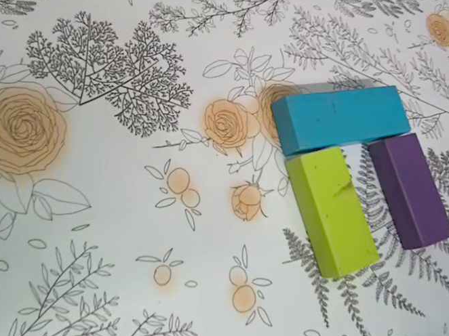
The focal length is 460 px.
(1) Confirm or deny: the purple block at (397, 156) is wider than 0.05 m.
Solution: no
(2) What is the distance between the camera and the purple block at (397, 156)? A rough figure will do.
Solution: roughly 0.27 m
